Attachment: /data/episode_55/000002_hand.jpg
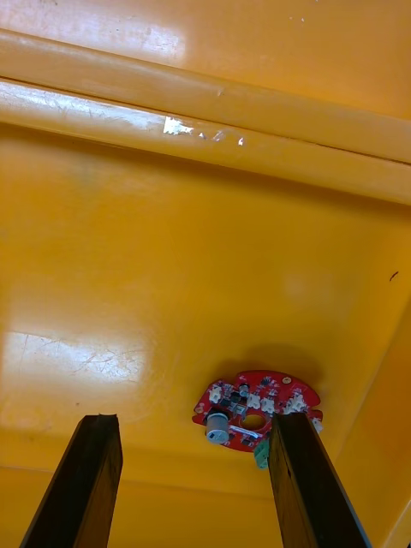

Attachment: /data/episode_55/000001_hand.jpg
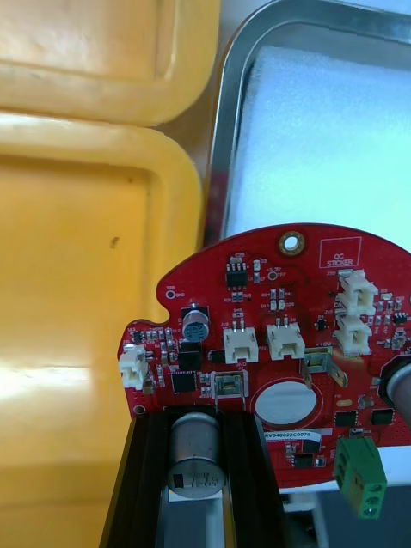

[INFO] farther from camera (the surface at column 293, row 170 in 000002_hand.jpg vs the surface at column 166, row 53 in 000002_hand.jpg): the surface at column 166, row 53 in 000002_hand.jpg
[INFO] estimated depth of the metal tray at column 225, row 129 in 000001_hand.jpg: 0.17 m
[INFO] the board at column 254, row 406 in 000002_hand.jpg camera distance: 0.24 m
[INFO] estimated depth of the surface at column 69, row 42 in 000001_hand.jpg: 0.16 m
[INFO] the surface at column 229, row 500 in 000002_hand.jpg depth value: 0.29 m
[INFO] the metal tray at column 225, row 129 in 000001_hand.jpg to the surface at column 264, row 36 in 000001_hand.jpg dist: 0.04 m
